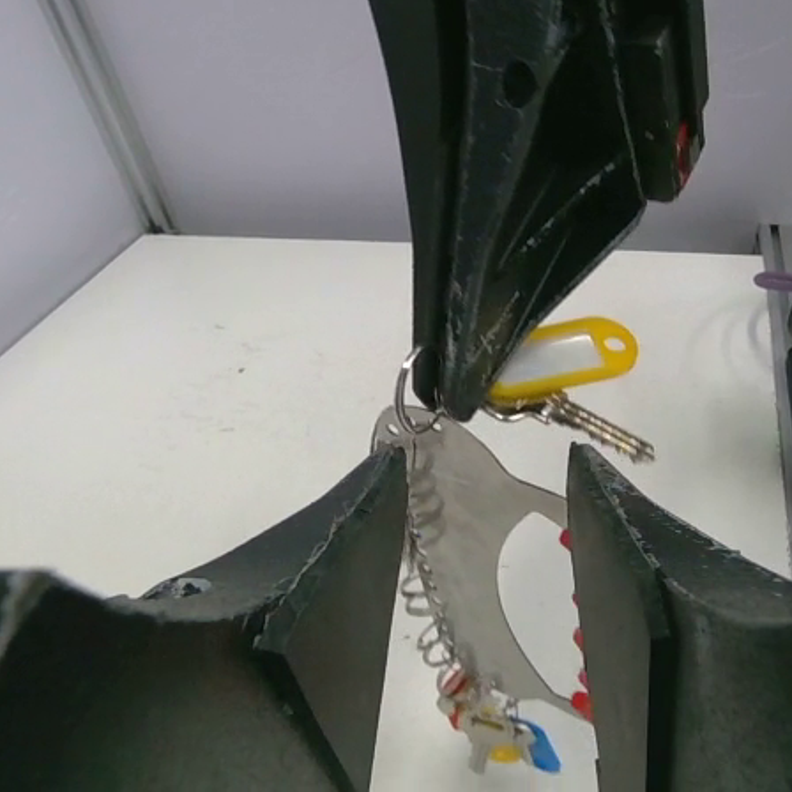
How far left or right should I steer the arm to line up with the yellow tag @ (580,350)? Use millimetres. 24 mm right
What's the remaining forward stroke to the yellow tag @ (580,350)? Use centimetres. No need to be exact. 4 cm
